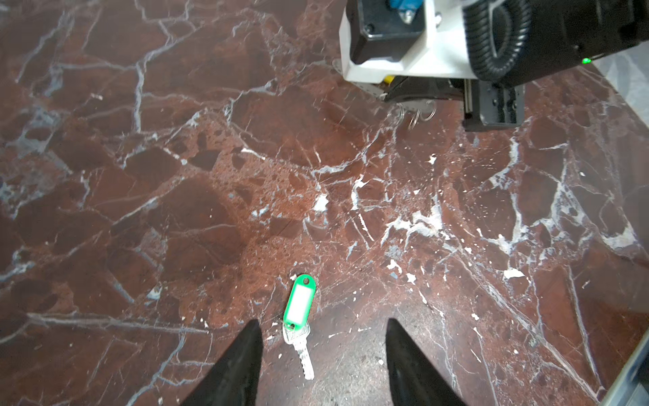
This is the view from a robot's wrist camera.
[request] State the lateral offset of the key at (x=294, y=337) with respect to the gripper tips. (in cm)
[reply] 2.6 cm left
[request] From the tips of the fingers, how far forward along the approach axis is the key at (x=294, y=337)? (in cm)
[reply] 7.6 cm
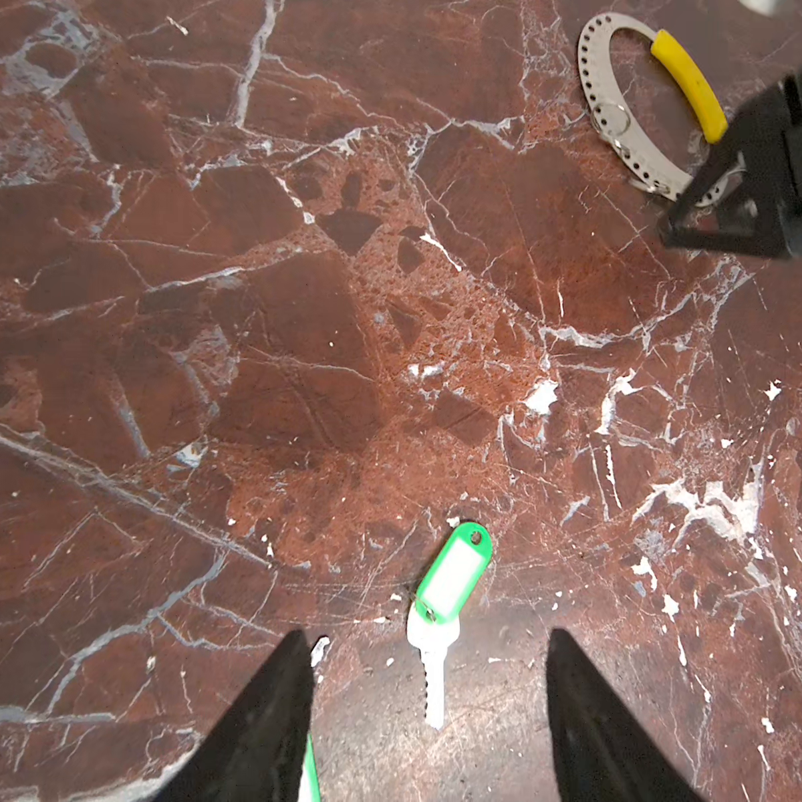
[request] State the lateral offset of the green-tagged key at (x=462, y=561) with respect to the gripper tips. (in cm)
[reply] 1.9 cm right
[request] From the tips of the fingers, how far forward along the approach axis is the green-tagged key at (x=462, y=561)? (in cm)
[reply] 9.8 cm
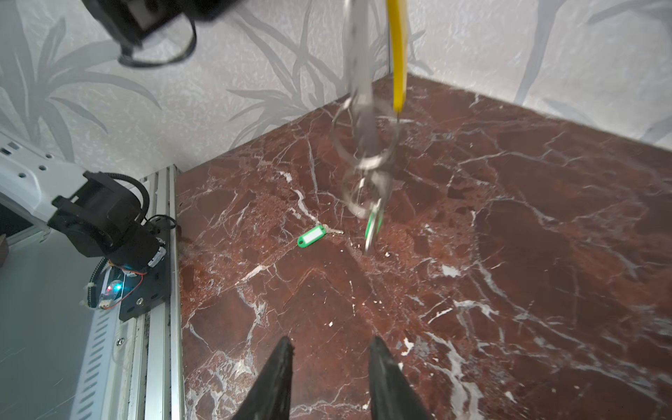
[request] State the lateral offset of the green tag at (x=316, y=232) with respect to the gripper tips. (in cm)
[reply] 1.4 cm left
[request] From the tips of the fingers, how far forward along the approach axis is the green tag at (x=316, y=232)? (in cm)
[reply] 26.2 cm
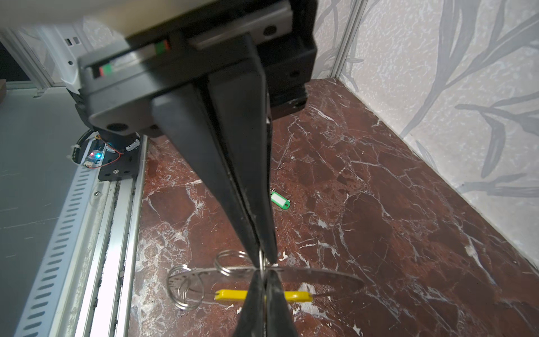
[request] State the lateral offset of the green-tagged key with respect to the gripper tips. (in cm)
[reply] 3.7 cm right
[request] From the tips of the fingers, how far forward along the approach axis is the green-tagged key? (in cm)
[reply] 27.2 cm
